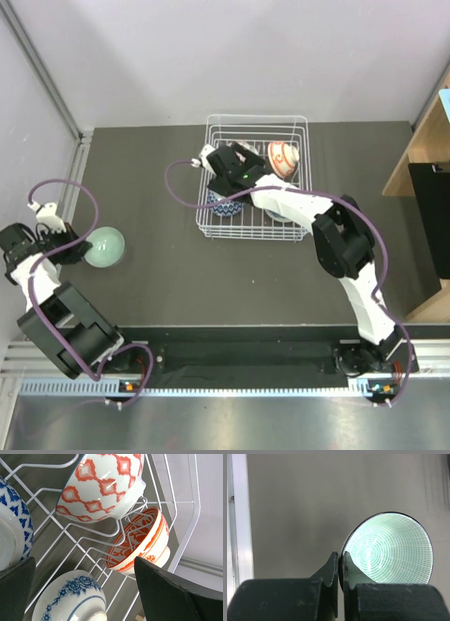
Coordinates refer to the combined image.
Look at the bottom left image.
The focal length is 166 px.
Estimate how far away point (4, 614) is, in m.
0.09
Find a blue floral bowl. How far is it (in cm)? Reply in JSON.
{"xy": [69, 607], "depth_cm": 19.8}
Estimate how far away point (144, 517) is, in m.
0.27
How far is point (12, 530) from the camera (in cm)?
11.4
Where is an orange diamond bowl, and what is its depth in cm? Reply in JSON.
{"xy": [101, 476], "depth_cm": 12.7}
